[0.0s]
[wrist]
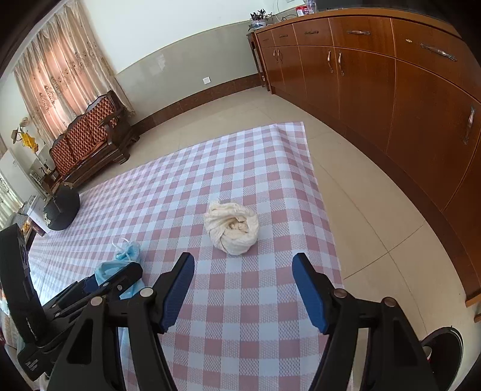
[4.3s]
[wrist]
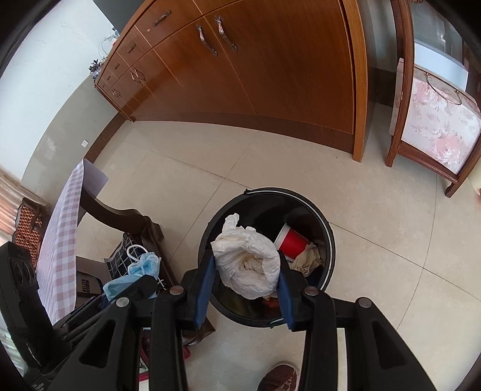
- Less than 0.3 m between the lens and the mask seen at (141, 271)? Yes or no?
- yes
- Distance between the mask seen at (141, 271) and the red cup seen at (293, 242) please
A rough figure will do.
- 0.31 m
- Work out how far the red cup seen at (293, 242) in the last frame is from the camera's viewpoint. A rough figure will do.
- 0.38 m
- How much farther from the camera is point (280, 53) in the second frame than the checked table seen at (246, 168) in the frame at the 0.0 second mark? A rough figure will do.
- 0.12 m
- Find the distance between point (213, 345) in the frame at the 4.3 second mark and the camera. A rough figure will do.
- 0.46 m
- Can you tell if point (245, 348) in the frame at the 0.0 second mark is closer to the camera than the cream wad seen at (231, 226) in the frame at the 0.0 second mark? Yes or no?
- yes
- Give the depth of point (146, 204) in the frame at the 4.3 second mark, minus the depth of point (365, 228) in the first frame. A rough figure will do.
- 0.31 m
